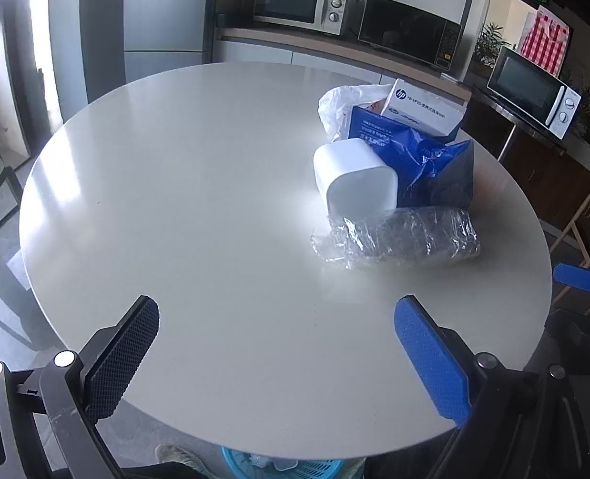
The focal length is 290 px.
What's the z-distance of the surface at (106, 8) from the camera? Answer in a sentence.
From where the picture was taken, the surface at (106, 8) is about 88.3 centimetres away.
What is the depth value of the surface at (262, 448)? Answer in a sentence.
The range from the camera to the surface at (262, 448) is 12.5 centimetres.
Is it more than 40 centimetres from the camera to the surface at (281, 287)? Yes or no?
No
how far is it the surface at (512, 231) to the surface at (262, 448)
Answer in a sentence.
distance from the surface at (512, 231) to the surface at (262, 448) is roughly 37.0 centimetres
